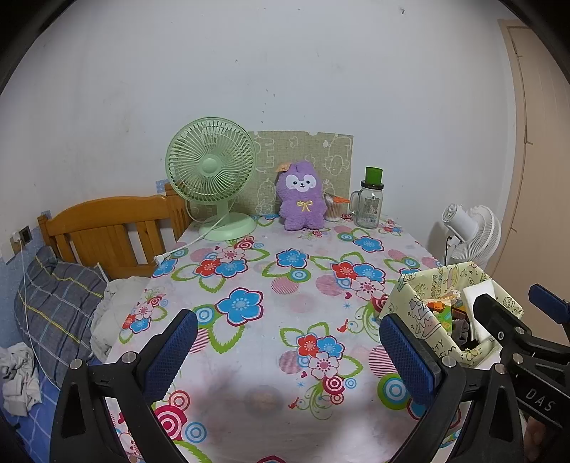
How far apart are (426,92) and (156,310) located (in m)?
1.088

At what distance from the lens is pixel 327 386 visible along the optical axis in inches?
9.34

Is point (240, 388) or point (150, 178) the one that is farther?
point (150, 178)

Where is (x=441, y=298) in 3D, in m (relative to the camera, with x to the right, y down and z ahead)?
(0.267, 0.087, 0.305)

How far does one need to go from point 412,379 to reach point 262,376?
231 mm

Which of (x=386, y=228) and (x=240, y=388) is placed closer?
(x=240, y=388)

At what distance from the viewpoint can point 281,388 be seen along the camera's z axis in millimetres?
237

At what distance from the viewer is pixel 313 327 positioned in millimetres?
330

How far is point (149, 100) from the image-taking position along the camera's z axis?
506 millimetres

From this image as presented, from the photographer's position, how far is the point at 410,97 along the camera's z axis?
22.65 inches

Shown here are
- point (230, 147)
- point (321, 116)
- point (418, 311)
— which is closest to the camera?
point (418, 311)

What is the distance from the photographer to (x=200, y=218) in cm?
74.1

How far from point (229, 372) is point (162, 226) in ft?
2.172

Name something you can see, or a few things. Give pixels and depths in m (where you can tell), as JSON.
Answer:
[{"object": "glass mug", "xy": [369, 208]}, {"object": "green fan", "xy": [210, 178], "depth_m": 0.460}, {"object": "patterned board", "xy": [335, 156], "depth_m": 0.686}, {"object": "desk", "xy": [249, 278], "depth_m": 0.443}, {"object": "purple plush toy", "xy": [300, 196], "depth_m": 0.620}, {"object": "cotton-swab jar", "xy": [331, 209], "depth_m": 0.690}]

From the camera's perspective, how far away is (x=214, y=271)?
1.502 feet

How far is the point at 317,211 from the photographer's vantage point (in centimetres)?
63.2

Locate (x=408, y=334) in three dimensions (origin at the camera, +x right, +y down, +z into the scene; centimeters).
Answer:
(5.6, 3.9, 8.5)

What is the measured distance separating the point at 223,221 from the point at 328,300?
392 millimetres
